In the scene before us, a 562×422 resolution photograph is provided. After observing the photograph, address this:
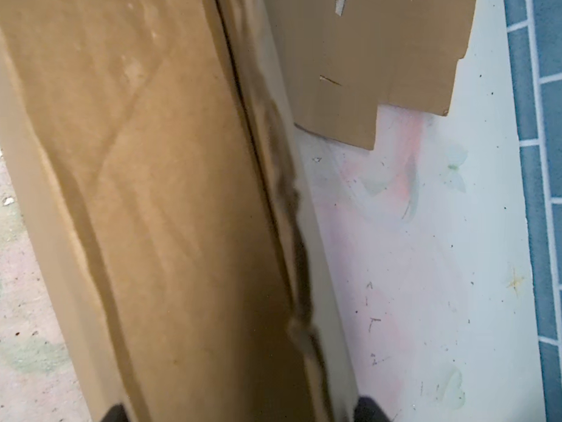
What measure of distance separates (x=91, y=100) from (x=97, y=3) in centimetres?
1.9

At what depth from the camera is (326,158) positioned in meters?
0.325

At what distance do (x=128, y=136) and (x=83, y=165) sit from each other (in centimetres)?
1.1

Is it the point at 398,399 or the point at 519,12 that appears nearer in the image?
the point at 398,399

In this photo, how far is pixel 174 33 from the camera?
0.283 ft

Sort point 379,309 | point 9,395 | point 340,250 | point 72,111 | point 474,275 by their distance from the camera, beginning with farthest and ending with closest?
point 474,275, point 379,309, point 340,250, point 9,395, point 72,111

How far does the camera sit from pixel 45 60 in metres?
0.075

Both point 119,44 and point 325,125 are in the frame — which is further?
point 325,125

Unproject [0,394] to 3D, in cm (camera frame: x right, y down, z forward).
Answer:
(-14.5, 8.8, 20.0)

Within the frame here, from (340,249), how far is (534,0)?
36.8 cm

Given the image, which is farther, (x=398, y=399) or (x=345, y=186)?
(x=398, y=399)

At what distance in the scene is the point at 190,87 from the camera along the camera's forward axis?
0.288ft

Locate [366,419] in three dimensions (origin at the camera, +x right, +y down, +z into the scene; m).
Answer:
(0.017, 0.040, 0.090)

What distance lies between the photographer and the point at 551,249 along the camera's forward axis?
20.19 inches

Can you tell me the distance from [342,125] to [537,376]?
378 mm

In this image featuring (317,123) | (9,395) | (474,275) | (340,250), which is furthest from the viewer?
(474,275)

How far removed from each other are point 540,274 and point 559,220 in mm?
65

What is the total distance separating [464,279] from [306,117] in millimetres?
233

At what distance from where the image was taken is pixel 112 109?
81 mm

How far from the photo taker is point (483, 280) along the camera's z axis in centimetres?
44.5

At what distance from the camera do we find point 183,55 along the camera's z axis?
0.087 metres

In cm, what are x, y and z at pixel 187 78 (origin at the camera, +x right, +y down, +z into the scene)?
(-2.1, -2.7, 8.7)

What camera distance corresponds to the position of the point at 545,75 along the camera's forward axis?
48.4 cm
